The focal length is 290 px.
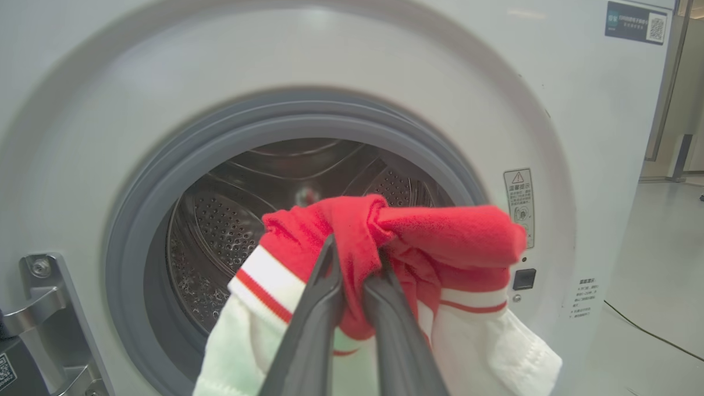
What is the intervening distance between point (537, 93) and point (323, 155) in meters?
0.331

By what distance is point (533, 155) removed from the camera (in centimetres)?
22.0

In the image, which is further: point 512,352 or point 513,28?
point 513,28

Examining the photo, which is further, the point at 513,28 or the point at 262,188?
the point at 262,188

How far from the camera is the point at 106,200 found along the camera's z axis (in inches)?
6.74

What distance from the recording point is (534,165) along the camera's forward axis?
22.4 cm

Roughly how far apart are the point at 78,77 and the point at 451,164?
23.6 cm

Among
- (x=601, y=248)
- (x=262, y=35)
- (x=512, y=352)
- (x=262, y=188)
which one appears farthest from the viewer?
(x=262, y=188)

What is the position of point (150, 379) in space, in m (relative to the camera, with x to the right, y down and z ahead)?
(-0.152, 0.137, 0.207)

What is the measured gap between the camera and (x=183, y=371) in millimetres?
221

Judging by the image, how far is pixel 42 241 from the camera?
0.552ft

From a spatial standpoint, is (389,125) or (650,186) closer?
(389,125)

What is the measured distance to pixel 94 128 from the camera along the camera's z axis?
15.9 centimetres

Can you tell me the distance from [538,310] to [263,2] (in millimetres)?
335

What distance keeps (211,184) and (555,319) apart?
516 mm

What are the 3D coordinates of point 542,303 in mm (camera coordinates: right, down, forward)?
(179, 99, 266)

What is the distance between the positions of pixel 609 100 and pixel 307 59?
0.224 meters

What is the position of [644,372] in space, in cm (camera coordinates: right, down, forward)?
(71.9, 43.0, 66.4)

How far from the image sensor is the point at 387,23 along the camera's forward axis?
0.558ft

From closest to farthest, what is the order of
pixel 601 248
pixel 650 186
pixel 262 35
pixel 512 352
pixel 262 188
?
pixel 512 352, pixel 262 35, pixel 601 248, pixel 262 188, pixel 650 186

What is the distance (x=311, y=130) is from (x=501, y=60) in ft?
0.444

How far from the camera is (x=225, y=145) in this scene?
0.575 ft

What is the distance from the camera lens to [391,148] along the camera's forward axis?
0.654 feet
